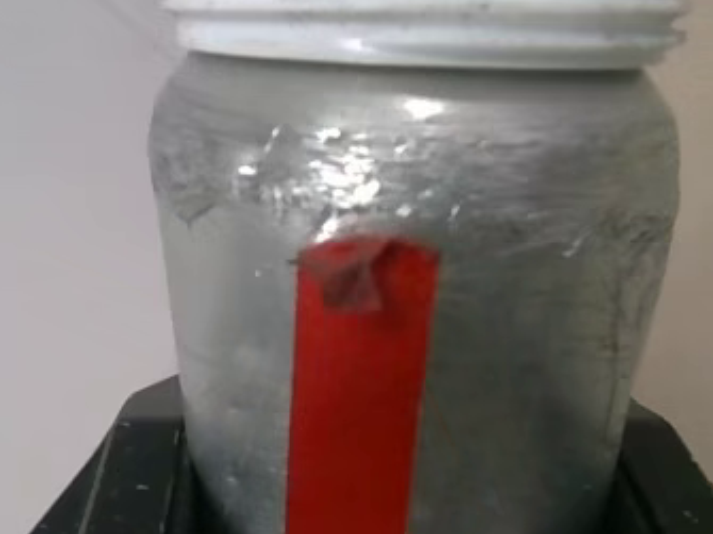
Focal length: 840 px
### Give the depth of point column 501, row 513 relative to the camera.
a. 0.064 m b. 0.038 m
a

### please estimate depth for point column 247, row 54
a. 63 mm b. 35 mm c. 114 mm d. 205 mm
a

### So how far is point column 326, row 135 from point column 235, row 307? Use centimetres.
1.4 cm

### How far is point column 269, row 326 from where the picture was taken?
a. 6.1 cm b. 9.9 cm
a

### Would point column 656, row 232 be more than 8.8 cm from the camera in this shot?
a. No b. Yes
a

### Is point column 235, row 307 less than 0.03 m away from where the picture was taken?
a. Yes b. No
b

